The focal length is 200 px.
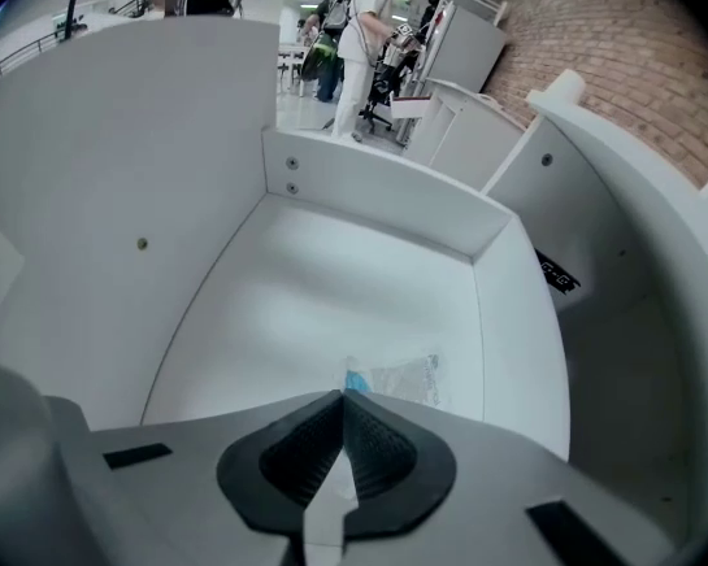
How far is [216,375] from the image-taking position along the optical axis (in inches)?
4.85

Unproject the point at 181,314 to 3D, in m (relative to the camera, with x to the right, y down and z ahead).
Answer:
(-0.150, 0.026, 0.134)

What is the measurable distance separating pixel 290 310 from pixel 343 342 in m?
0.053

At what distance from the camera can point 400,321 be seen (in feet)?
0.581

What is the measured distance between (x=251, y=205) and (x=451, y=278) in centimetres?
24.6

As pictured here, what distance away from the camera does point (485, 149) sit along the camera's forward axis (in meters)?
0.565

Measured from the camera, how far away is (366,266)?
0.200 metres

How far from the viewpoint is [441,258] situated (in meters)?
0.227

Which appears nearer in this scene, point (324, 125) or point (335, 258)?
point (335, 258)

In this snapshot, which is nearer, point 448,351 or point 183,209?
point 183,209

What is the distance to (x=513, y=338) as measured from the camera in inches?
5.67

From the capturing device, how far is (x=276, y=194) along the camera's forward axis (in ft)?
0.741

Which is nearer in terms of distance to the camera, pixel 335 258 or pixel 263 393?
pixel 263 393

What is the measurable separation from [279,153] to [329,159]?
5.7 centimetres

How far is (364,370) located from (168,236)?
7.17 inches

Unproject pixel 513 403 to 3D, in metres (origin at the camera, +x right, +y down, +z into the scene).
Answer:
(0.130, 0.094, 0.117)

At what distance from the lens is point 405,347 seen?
165 millimetres

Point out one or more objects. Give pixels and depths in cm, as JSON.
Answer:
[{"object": "open white drawer", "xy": [369, 204], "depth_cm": 21.3}, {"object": "crumpled wrapper", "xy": [404, 375], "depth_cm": 15.2}]
